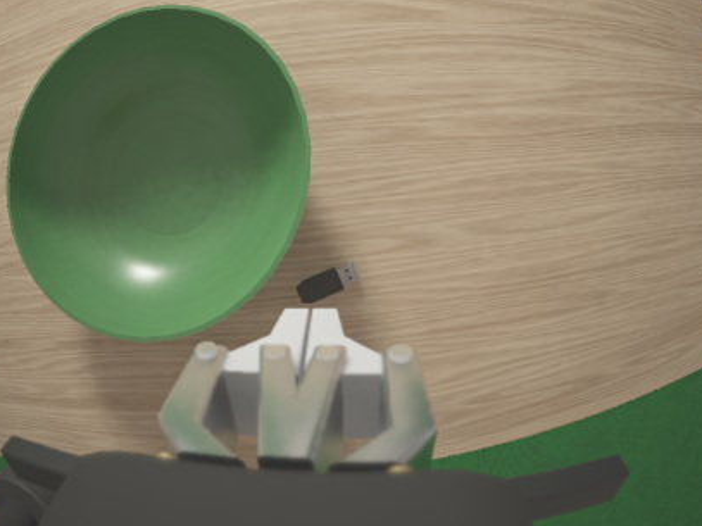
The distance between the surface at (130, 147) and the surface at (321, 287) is 166 mm.
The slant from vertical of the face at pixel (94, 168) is 57 degrees.
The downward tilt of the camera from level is 84 degrees.
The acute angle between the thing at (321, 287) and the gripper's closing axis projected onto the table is 23 degrees.
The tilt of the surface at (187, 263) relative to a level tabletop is 33 degrees.
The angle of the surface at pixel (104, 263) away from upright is 47 degrees.
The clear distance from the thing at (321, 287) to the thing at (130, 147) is 37 mm.
